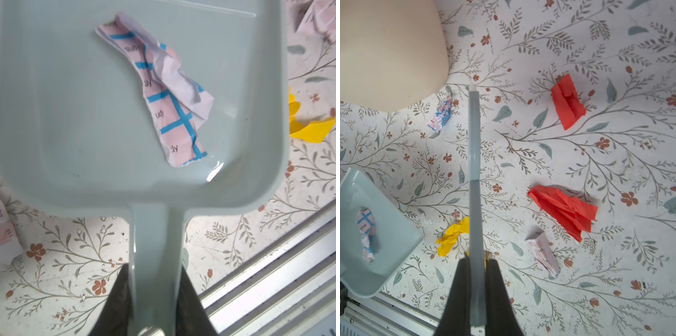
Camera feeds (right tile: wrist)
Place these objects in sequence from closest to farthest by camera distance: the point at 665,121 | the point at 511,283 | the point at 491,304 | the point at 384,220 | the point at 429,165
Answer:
the point at 491,304 < the point at 384,220 < the point at 665,121 < the point at 511,283 < the point at 429,165

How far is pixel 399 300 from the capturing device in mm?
353

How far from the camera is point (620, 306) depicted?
0.921ft

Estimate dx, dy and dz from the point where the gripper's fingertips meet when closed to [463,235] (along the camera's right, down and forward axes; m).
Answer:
(-0.066, 0.062, 0.231)

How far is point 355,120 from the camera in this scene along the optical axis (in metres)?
0.38

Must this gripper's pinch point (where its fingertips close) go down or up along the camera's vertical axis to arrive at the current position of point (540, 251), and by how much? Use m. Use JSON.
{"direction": "down", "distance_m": 0.062}

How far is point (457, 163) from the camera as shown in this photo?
1.071 ft

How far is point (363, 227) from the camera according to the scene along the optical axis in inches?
9.16

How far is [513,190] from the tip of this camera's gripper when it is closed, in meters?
0.21

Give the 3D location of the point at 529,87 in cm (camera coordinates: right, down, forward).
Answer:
(3.1, -11.9, 30.3)

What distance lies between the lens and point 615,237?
0.924ft

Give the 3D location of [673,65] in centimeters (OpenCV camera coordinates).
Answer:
(20.4, -12.0, 27.0)

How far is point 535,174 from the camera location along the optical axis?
11.85 inches

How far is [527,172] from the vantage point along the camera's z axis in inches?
11.95

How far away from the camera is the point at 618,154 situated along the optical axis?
11.05 inches

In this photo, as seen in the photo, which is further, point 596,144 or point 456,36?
point 456,36

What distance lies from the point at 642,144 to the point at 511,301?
11.20 inches

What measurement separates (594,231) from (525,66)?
9.90 inches

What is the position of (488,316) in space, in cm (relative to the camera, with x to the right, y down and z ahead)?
(-0.7, 4.8, 6.6)

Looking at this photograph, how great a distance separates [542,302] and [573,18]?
0.40 meters

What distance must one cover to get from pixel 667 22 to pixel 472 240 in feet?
1.15

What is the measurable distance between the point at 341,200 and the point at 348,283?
0.335ft

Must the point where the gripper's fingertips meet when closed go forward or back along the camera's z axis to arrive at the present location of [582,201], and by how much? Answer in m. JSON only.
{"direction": "forward", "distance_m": 0.180}

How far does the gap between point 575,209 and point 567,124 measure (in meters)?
0.11

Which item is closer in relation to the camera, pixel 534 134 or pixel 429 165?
pixel 534 134

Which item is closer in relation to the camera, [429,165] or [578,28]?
[578,28]

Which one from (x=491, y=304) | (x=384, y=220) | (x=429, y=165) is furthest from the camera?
(x=429, y=165)
